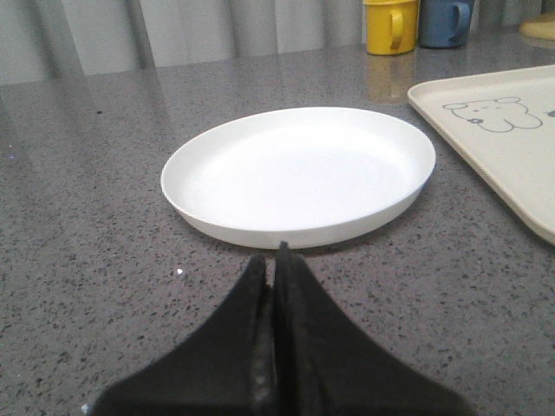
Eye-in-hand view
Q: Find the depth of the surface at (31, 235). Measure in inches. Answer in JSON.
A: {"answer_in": 11.1}
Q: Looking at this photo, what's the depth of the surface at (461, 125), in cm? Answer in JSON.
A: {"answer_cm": 35.8}
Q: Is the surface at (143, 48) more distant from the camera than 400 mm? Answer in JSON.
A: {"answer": true}
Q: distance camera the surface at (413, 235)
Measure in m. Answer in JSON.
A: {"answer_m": 0.236}
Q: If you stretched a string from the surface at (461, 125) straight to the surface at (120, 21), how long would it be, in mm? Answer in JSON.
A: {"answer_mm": 543}
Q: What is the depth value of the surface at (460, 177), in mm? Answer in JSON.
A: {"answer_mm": 287}
